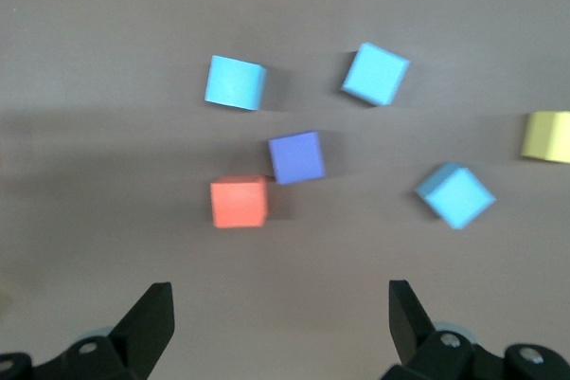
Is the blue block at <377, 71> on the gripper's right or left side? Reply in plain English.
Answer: I'd say right.
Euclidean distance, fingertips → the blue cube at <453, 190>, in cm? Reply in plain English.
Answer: It measures 37.0cm.
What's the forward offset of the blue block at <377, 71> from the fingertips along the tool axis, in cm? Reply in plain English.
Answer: 31.0cm.
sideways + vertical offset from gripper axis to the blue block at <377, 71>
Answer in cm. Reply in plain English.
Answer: Move 10.4cm to the right and 12.8cm up.
